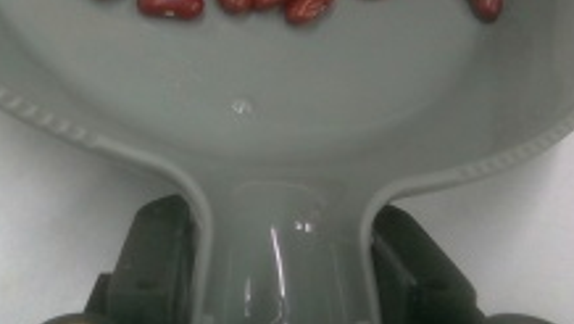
What is the true 3D distance from the surface at x=51, y=85 to the pan seen at x=248, y=77?
Answer:
About 4.3 cm
Which one is more in the foreground, the pan seen at x=248, y=77 or the surface at x=51, y=85?
Answer:
The surface at x=51, y=85
how far is it the surface at x=354, y=75 to the surface at x=306, y=122
Answer:
About 2.1 cm
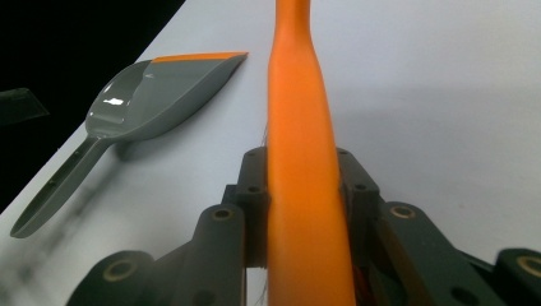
What is the true 3D distance from the surface at x=74, y=240 to the orange handle seen at x=300, y=96?
Answer:
About 27.4 cm
Which one is more in the foreground, the surface at x=135, y=79 or the surface at x=212, y=177?
Answer:
The surface at x=212, y=177
how far is it the surface at x=212, y=177 to the surface at x=431, y=111
Answer:
About 15.8 cm
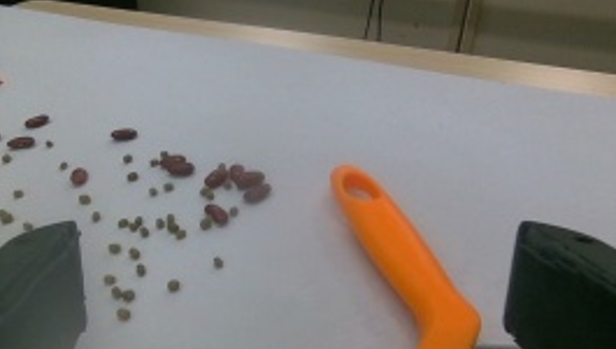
What is the true 3D distance from the brush handle seen at x=412, y=280 to the surface at x=310, y=215?
Answer:
About 6.7 cm
how far is it the surface at x=117, y=261 to the surface at x=524, y=17
Answer:
About 139.4 cm
